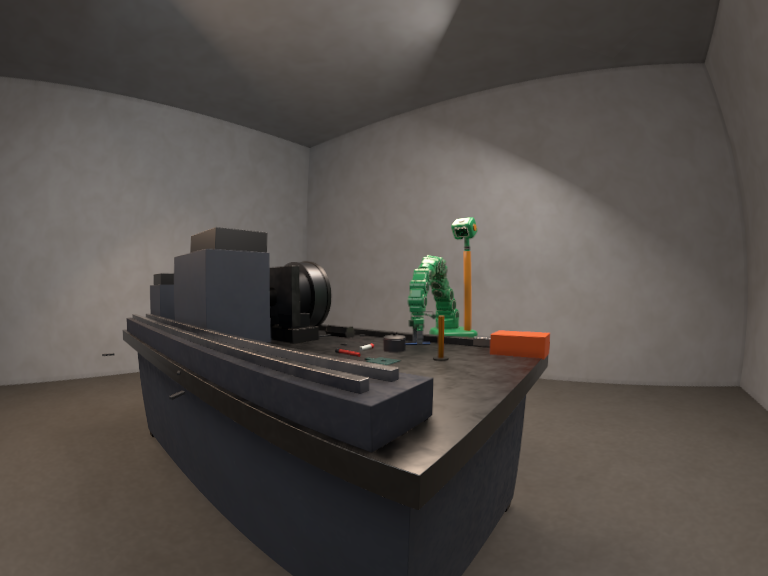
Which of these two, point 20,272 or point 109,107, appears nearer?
point 20,272

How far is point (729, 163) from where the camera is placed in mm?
2294

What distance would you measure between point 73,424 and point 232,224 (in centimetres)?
392.4

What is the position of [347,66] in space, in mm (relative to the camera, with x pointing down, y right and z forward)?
(-2841, -468, 3712)

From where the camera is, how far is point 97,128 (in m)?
3.154

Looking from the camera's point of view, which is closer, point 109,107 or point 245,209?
point 109,107

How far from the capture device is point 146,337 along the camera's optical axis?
1598mm

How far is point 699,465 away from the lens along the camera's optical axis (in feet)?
4.301

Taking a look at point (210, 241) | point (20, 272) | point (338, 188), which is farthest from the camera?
point (338, 188)

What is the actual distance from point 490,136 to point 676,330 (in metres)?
3.451

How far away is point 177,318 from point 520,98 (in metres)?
4.668

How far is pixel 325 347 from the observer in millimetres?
1749

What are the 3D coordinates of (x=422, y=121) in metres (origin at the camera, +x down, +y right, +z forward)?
(-2.593, 0.600, 4.847)

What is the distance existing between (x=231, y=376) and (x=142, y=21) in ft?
12.849

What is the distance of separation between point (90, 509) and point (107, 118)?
4.796 metres

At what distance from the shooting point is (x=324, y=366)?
89.2cm

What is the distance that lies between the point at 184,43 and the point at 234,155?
2427 millimetres

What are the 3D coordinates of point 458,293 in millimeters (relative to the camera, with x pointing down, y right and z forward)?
(75, 1017, 4569)

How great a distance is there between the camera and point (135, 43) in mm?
2440

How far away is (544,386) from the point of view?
3538 millimetres

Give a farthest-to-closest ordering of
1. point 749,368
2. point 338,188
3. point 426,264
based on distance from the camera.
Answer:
1. point 338,188
2. point 749,368
3. point 426,264

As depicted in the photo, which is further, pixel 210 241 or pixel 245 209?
pixel 245 209

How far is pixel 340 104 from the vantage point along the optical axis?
472.6 cm
